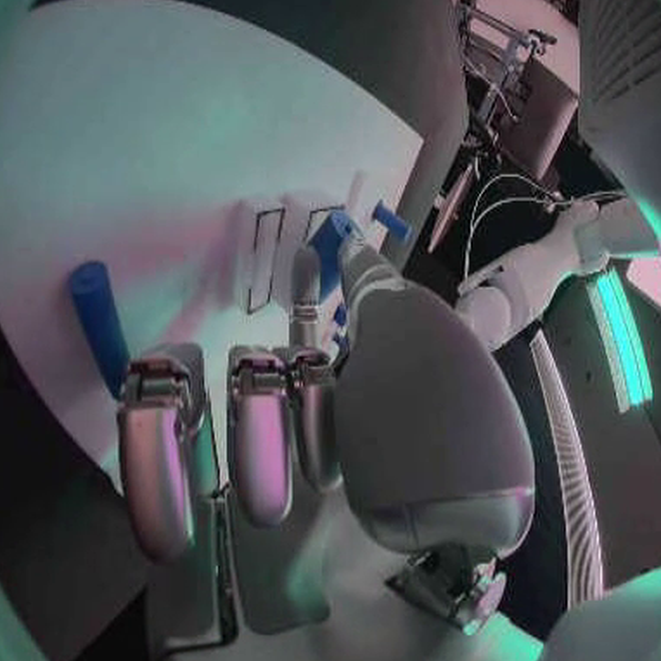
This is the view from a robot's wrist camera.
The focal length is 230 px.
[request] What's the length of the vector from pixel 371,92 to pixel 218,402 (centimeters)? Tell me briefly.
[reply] My estimate is 21.5cm.
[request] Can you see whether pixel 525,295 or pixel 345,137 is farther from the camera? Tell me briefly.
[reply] Pixel 525,295 is farther.
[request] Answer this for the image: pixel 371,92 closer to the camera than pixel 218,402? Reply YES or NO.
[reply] YES
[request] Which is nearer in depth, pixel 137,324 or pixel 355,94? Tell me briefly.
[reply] Closer: pixel 137,324
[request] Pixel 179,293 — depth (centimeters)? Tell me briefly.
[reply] It's about 9.6cm away.
